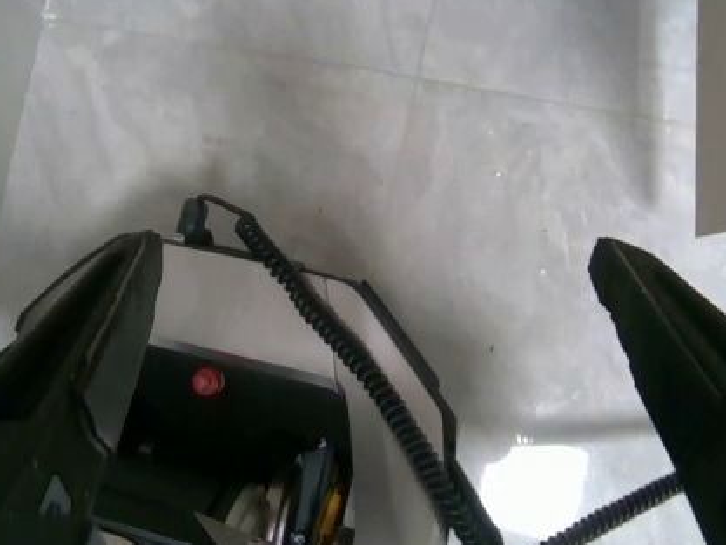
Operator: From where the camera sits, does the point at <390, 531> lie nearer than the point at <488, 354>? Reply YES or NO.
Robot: YES
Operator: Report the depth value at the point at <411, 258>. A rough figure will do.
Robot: 742 mm
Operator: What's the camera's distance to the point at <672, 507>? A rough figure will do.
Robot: 703 mm
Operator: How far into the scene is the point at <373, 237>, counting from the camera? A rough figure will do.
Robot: 747 mm
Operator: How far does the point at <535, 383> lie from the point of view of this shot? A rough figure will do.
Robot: 722 mm
